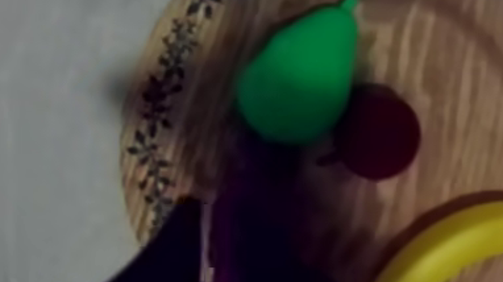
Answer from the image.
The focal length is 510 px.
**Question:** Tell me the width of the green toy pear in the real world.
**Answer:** 2.0in

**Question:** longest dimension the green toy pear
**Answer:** 3.2in

